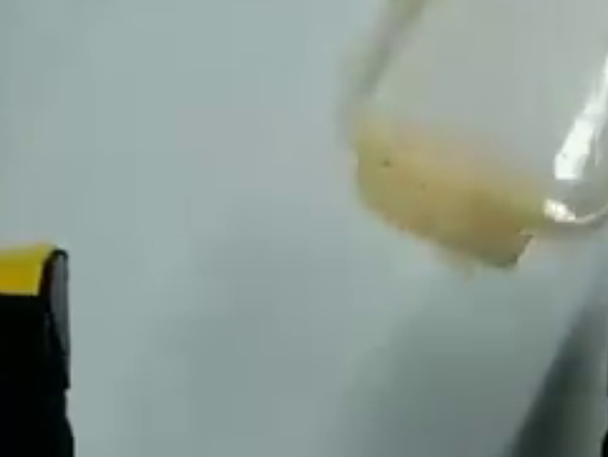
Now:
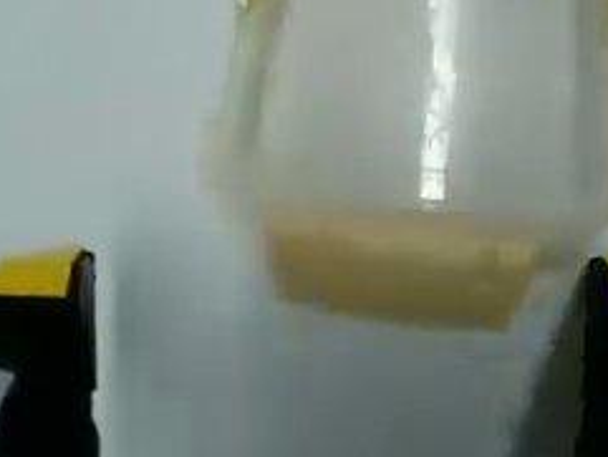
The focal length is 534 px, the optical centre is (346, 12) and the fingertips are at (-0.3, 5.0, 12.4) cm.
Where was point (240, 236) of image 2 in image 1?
[347, 163]
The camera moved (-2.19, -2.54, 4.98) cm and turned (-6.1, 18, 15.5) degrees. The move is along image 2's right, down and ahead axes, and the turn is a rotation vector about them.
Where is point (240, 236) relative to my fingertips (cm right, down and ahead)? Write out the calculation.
Same point in image 1: (347, 163)
Lens distortion: too large to triangulate
Estimated depth ≈ 13.6 cm
Right of the camera ≈ -2.9 cm
Down from the camera ≈ 6.2 cm
From the fingertips = (right, down, depth) − fingertips = (-2.9, 6.2, 13.6) − (-0.3, 5.0, 12.4) = (-2.6, 1.2, 1.2) cm
Is that point where the fingertips would close? maybe
